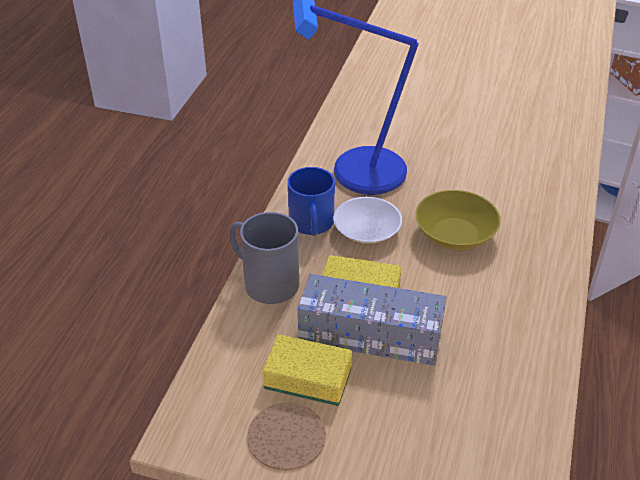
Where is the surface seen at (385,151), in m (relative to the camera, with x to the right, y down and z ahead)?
(0.115, -0.156, 1.505)

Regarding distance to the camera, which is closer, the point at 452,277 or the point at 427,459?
the point at 427,459

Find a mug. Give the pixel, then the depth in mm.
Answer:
[311, 208], 1310 mm

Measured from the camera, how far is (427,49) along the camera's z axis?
1.80 meters

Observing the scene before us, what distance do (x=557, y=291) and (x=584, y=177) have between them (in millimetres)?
294

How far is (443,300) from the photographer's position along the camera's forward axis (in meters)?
1.17

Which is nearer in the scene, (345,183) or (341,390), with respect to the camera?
(341,390)

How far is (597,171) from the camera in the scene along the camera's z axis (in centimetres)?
149.1

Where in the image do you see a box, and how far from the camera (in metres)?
(372, 318), 1.142 metres

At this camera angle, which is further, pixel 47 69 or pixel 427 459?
pixel 47 69

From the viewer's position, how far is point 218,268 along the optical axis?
261.4 cm

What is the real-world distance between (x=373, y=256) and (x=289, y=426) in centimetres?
34.3

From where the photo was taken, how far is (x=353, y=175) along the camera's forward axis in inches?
57.24

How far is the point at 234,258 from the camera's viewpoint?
2.65 m

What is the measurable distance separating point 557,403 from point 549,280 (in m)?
0.23

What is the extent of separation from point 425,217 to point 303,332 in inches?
12.42

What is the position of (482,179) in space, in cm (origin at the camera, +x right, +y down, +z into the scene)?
(28.1, -10.5, 147.5)

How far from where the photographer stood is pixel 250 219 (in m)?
1.23

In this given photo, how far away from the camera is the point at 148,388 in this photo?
2274mm
